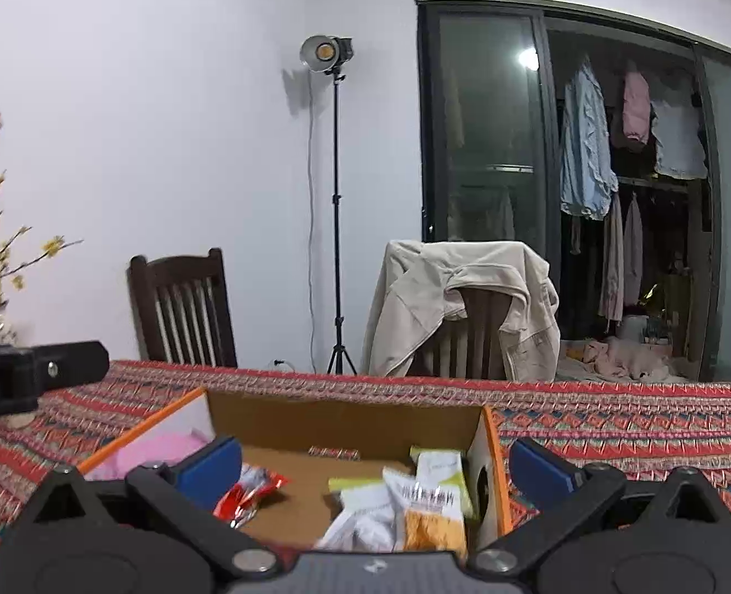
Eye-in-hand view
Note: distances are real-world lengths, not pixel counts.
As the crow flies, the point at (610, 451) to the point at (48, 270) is 1004 millimeters.
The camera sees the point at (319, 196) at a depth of 1878 millimeters.
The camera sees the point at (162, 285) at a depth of 984 millimeters.
